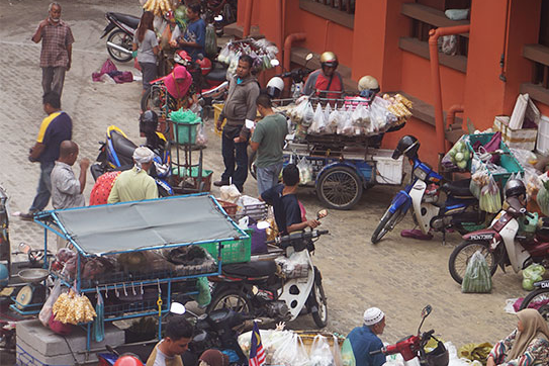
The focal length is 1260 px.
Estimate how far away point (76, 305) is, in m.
10.664
